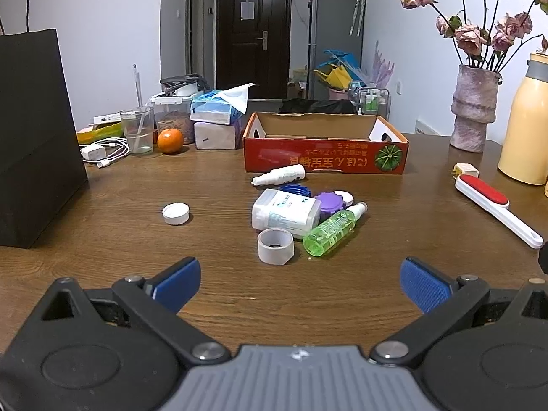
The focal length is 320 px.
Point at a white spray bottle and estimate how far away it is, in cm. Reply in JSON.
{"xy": [280, 175], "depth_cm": 56.6}
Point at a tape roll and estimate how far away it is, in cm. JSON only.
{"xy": [275, 247], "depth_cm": 37.2}
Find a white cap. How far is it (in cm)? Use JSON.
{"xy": [176, 214], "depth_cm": 44.4}
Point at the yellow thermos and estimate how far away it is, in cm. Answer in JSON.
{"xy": [532, 121], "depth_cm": 57.7}
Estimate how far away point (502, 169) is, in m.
0.680
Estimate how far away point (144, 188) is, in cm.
54.5
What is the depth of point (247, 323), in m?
0.293
